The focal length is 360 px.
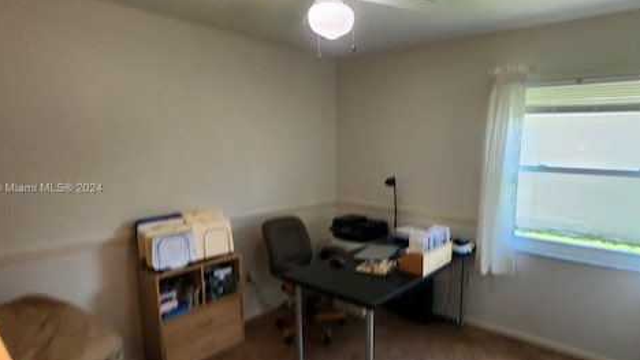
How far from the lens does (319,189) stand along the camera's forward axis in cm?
383

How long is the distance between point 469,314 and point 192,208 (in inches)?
97.6

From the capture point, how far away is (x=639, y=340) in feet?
7.09

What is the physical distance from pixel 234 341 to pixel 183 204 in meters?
1.13

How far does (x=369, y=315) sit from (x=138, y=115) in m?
2.02

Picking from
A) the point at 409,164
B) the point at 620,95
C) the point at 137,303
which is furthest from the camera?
the point at 409,164

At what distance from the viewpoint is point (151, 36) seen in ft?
8.67

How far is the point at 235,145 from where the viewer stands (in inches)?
124

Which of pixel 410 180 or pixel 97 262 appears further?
pixel 410 180

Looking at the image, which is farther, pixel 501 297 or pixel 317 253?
pixel 317 253

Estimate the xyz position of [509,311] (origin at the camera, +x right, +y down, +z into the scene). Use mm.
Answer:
(1567, 1084, 2770)

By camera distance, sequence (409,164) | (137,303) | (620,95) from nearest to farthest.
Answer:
(620,95)
(137,303)
(409,164)

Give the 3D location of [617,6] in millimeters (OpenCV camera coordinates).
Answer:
(1868, -1092, 2066)

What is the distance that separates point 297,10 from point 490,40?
60.0 inches

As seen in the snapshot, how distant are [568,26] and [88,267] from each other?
362 centimetres

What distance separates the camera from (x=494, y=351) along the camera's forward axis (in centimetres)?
260

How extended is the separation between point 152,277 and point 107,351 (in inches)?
23.9

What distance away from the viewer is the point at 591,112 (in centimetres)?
233

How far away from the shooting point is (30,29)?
224 centimetres

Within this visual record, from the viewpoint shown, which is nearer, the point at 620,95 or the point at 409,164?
the point at 620,95

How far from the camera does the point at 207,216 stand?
2.83m

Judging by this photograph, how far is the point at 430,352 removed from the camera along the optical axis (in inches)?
104

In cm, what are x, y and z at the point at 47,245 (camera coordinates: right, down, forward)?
(-159, 39, 235)
